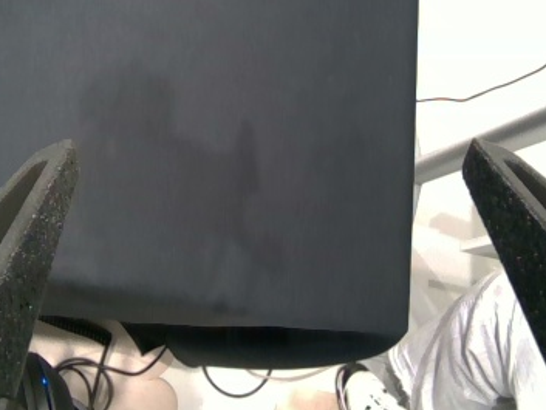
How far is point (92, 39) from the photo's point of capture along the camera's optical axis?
1.114 feet

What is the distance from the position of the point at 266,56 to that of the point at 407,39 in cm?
13.4

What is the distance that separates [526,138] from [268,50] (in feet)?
1.96

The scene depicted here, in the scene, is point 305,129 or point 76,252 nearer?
point 76,252

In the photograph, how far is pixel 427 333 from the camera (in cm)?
97.3

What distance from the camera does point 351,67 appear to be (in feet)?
1.36

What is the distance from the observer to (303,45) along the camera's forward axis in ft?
1.32

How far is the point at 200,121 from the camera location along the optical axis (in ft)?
1.18

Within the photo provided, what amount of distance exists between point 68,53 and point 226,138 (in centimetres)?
12.6

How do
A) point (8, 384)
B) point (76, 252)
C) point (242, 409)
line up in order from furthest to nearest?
point (242, 409) → point (76, 252) → point (8, 384)

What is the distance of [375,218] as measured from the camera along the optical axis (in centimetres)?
39.7

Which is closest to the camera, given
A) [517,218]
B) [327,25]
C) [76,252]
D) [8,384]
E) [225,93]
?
[8,384]

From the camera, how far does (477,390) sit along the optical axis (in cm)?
83.6

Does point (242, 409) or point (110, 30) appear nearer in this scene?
point (110, 30)

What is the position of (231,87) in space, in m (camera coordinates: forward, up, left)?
(0.373, 0.089, 0.032)

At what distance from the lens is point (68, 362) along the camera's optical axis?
937 millimetres

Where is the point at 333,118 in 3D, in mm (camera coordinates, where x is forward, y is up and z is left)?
(400, 69, -46)

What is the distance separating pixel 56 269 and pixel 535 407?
71.1 cm

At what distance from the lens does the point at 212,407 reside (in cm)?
102.4

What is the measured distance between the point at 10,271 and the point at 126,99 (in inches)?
11.00

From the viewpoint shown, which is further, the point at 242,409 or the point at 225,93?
the point at 242,409

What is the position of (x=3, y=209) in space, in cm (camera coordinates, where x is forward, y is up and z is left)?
(9.2, -0.1, 5.2)

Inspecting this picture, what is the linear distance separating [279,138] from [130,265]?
144mm
